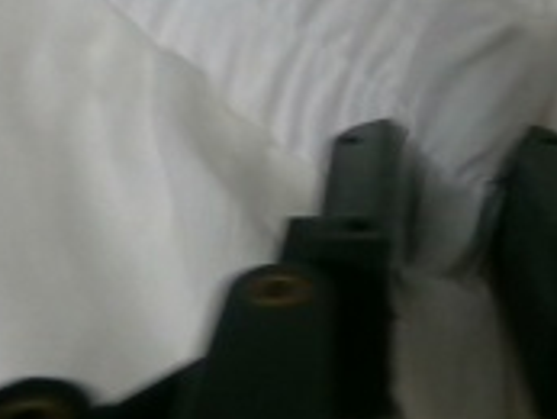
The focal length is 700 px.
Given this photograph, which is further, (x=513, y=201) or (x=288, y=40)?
(x=288, y=40)

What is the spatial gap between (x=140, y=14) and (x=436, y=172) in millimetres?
108

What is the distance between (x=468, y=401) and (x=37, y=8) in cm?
15.9

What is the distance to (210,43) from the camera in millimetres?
162

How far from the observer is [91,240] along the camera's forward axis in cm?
15.9

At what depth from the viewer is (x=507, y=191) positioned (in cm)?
8.9

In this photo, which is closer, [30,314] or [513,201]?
[513,201]

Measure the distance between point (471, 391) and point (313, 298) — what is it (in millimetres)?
33

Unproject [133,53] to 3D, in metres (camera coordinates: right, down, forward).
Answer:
(-0.035, -0.038, 0.174)

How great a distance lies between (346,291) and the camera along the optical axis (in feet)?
0.25

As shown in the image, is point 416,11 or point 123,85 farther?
point 123,85

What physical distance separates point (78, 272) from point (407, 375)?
0.09 meters

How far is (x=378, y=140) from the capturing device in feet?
0.32

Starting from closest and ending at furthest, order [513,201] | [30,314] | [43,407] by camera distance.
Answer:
[43,407] < [513,201] < [30,314]

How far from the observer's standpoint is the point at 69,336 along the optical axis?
0.485 ft

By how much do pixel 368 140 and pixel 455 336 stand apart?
29 mm

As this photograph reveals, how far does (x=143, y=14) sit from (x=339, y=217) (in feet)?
0.38

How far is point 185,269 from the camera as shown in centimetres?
13.6

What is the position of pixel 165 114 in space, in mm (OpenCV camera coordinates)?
(-25, -21, 160)

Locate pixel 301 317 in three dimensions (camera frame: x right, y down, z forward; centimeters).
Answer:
(0.2, 1.0, 6.8)

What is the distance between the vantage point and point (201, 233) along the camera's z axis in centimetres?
13.6

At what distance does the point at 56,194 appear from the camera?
0.561 feet

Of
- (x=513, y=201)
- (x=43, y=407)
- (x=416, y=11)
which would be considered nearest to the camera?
(x=43, y=407)
